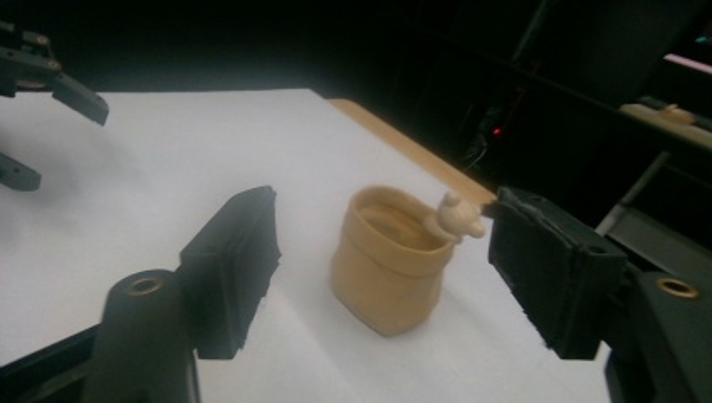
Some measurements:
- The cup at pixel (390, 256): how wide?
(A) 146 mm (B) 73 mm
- B
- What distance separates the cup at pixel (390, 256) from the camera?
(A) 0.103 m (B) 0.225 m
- B
